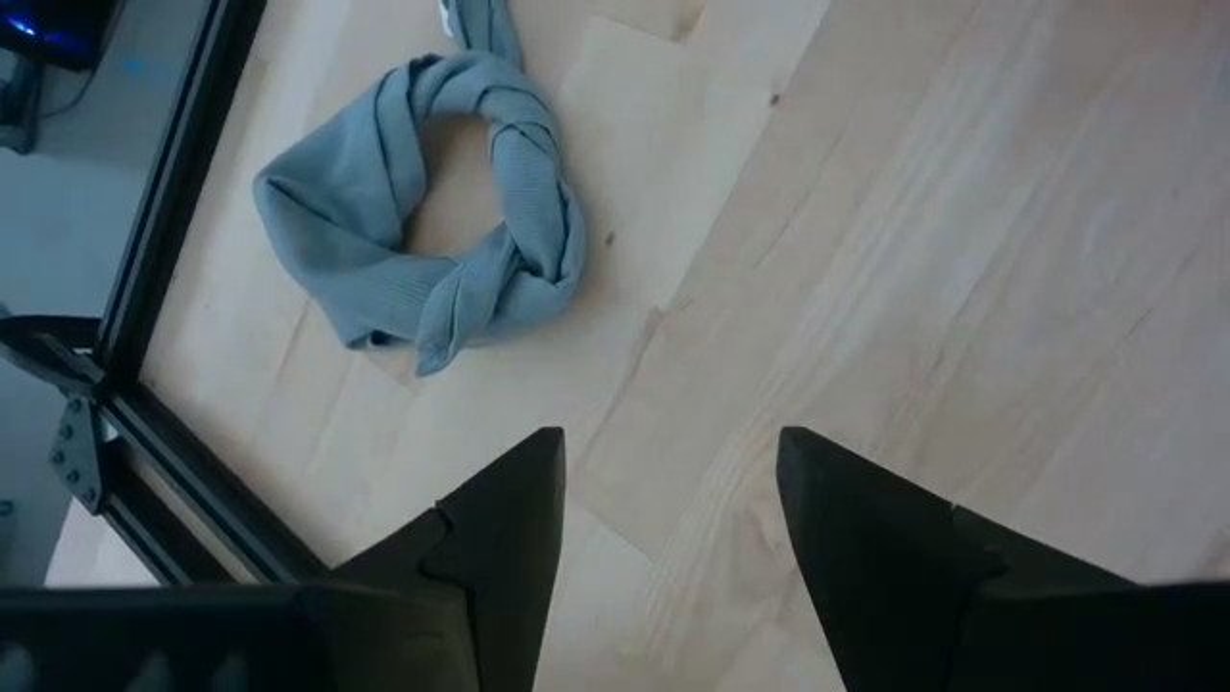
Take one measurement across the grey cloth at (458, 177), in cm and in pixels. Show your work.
Real size ≈ 12.9 cm
Edge pixels: (281, 260), (555, 133)
Size in pixels = sqrt((555 - 281)^2 + (260 - 133)^2) = 302 px
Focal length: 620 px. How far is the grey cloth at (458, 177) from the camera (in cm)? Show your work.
Distance = focal length * real size / size in pixels = 620 * 12.9 / 302 = 26.5 cm
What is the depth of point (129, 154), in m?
1.83
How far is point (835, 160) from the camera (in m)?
0.23
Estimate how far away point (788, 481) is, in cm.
10.0
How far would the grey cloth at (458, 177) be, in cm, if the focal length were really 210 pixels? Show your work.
Distance = focal length * real size / size in pixels = 210 * 12.9 / 302 = 9.0 cm
